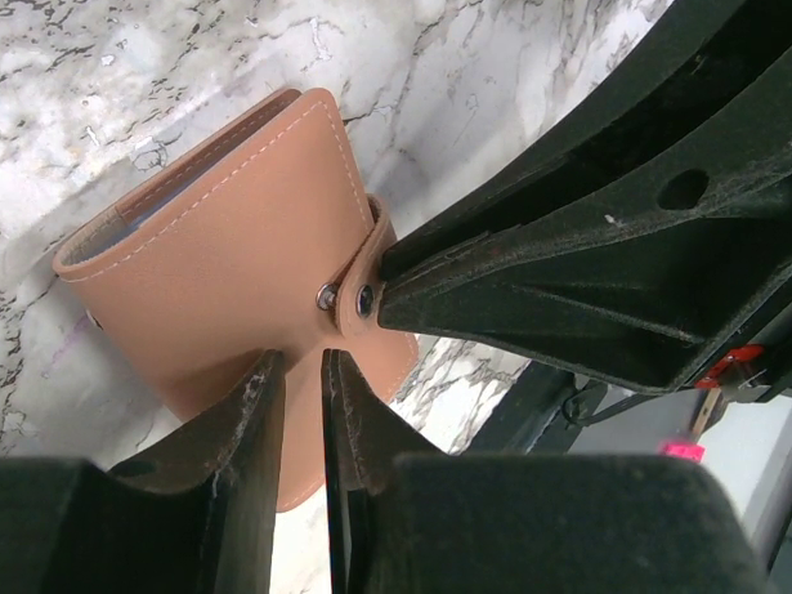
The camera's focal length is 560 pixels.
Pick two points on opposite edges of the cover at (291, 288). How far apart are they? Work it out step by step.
Actual size: about 8.1 cm
Endpoints: (156, 394), (387, 213)
Size in pixels = sqrt((387 - 156)^2 + (394 - 213)^2) = 293 px
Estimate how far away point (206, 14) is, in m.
0.128
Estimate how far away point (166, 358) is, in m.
0.128
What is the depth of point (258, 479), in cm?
8.7
